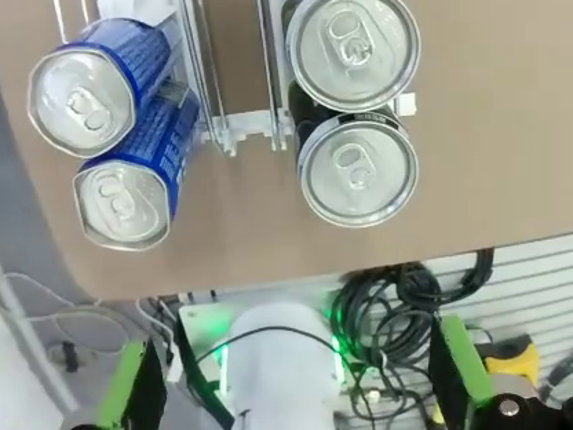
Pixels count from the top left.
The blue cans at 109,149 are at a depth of 21.8 cm.
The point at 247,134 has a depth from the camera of 36.4 cm.
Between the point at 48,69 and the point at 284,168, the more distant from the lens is the point at 284,168.
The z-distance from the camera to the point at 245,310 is 61.8 cm.
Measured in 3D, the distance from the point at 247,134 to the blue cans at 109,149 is 15.8 cm.
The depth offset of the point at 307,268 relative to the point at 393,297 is -18.7 cm.
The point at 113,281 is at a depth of 43.1 cm.
